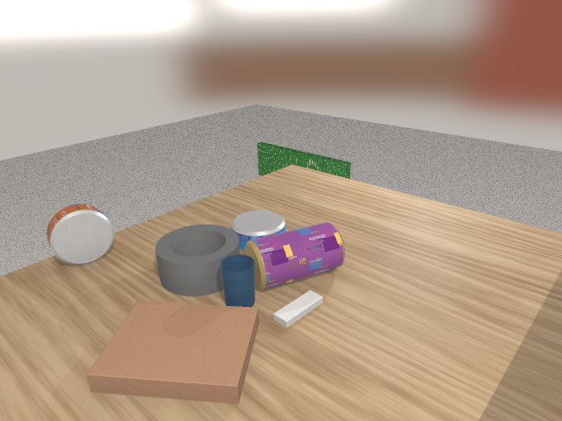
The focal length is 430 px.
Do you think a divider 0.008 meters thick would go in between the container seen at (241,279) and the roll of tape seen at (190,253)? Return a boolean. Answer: true
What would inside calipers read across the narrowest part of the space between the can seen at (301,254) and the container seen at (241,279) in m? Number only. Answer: 0.006
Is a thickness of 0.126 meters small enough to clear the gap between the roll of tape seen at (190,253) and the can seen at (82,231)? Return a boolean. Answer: false
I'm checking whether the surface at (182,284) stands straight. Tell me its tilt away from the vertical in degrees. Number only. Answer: 0
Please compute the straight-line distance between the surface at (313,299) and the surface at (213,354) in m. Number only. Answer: 0.150
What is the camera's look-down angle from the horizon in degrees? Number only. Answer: 24
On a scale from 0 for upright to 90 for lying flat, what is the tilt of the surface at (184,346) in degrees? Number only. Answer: 90
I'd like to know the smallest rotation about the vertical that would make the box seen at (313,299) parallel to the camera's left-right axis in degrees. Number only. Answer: 45
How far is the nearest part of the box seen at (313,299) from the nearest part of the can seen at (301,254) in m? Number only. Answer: 0.022
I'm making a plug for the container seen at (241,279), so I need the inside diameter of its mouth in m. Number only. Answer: 0.040
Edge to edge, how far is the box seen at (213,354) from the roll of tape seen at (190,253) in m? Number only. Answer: 0.044
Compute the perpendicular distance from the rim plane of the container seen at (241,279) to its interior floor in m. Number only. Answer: 0.053
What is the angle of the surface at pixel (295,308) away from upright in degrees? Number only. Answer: 89
